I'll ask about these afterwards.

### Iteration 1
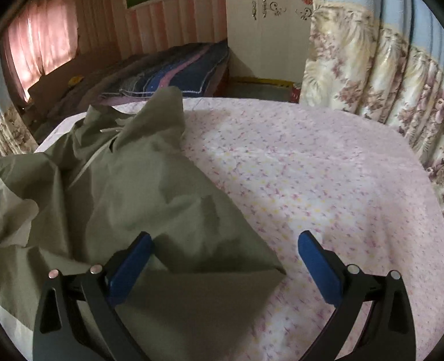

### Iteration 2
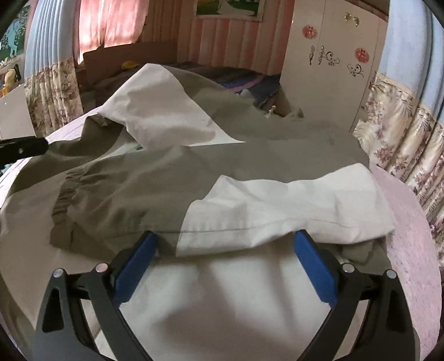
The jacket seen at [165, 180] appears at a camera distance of 17.0 centimeters.
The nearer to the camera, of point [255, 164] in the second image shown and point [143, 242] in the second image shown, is point [143, 242] in the second image shown.
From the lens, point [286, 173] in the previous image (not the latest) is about 19.4 centimeters away.
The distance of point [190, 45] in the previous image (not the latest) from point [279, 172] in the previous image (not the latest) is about 277.8 centimeters.
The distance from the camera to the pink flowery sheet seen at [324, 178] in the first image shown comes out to 18.5 centimeters.
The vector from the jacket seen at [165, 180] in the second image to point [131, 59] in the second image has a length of 303.5 centimeters.
